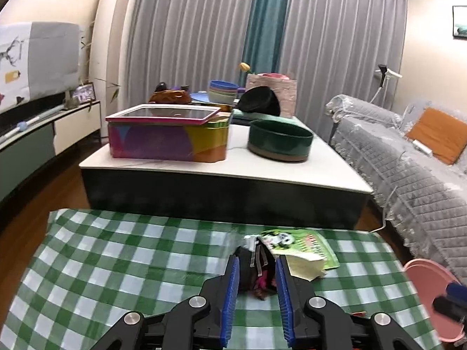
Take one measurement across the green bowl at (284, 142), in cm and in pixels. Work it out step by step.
Physical size ≈ 13.1 cm
Edge pixels: (249, 135), (310, 147)
Size in pixels = √((310 − 249)² + (147 − 135)²) = 62 px
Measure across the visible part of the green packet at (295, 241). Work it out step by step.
Physical size ≈ 13.8 cm
Edge pixels: (263, 231), (336, 255)
Size in pixels = √((336 − 263)² + (255 − 231)²) = 77 px
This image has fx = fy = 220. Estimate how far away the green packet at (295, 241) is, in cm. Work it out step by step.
Distance = focal length × physical size ÷ size in pixels = 220 × 13.8 ÷ 77 = 39.4 cm
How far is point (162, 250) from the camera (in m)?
0.317
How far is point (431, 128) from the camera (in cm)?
113.6
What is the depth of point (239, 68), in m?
1.747
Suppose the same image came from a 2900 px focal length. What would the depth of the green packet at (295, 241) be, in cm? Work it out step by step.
Distance = focal length × physical size ÷ size in pixels = 2900 × 13.8 ÷ 77 = 519.7 cm
